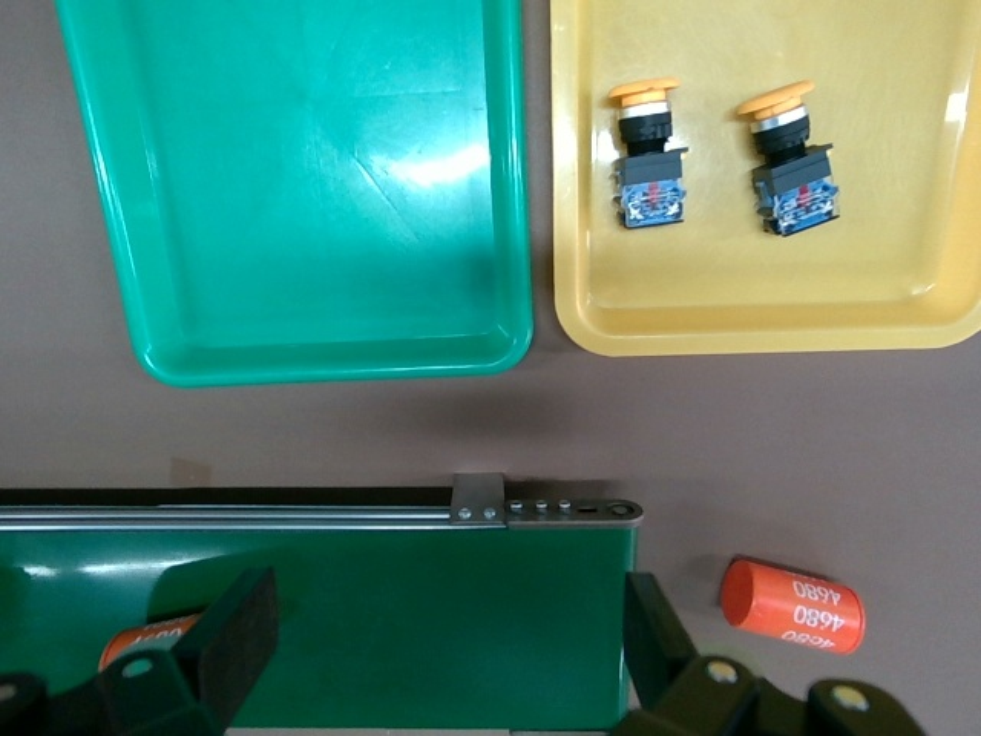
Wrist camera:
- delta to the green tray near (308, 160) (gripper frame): Left: 10.1 centimeters, up: 16.4 centimeters, forward: 21.9 centimeters.
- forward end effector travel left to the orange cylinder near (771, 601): 21.7 centimeters.
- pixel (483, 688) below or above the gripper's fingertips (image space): Below.
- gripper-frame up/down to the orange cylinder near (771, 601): Down: 12.2 centimeters.
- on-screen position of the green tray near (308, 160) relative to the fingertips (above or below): Above.
